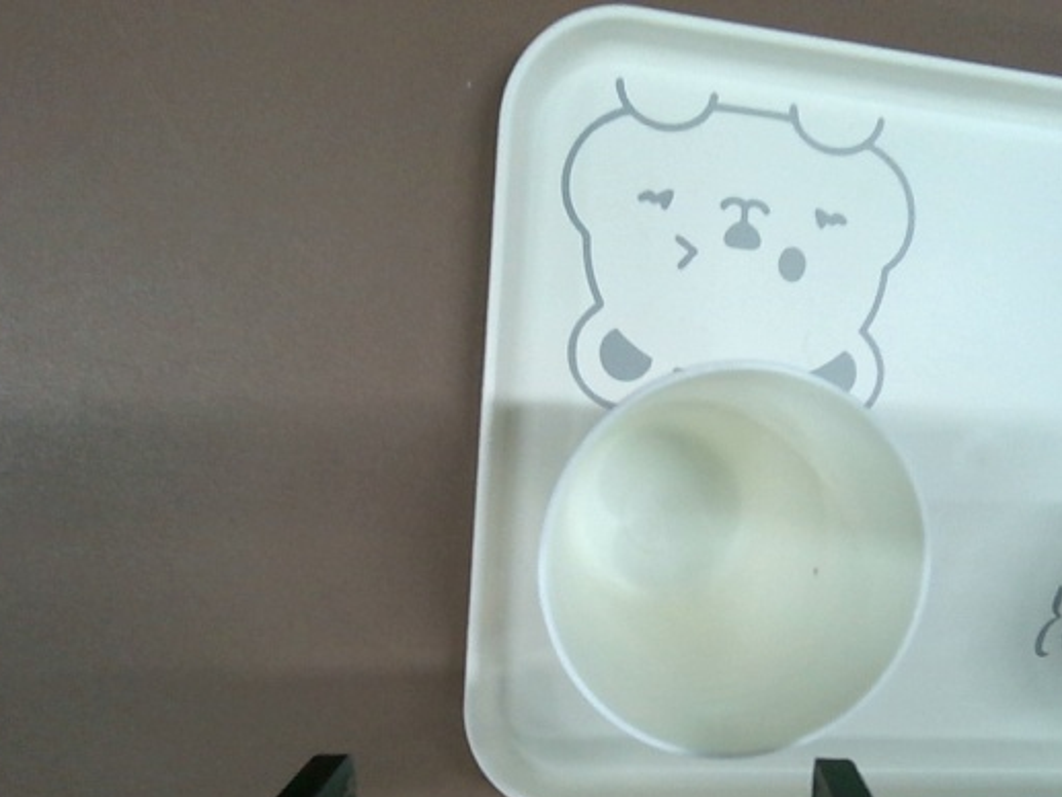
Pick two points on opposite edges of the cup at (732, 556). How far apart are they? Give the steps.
True span ≈ 7.6 cm
Opposite edges: (732, 364), (732, 754)
Span in pixels = 754 - 364 = 390 px
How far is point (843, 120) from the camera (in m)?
0.227
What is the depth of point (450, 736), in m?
0.232
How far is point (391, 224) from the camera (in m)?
0.215
